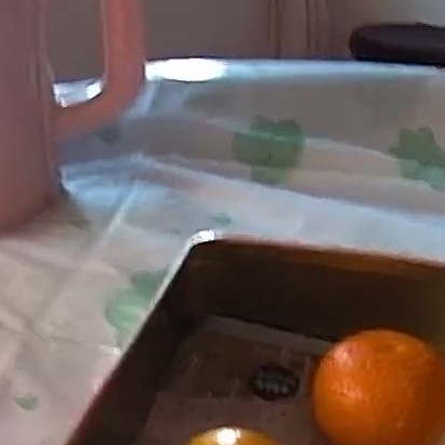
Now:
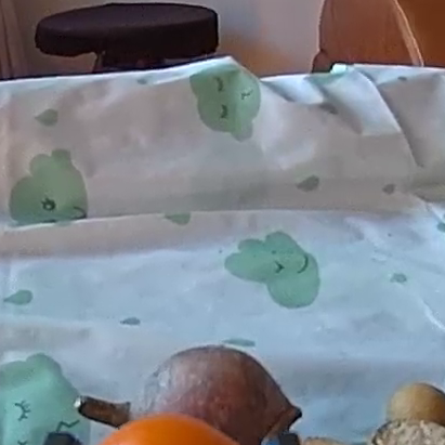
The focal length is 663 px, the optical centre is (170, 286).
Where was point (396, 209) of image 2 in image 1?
out of view
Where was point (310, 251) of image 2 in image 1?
out of view
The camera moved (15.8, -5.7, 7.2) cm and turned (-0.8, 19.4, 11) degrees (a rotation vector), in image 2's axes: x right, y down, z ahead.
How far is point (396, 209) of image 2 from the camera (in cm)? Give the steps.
Same point in image 1: out of view, so can't triangulate
Estimated depth ≈ 37.0 cm
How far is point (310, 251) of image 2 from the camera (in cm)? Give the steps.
Same point in image 1: out of view, so can't triangulate
Estimated depth ≈ 33.0 cm
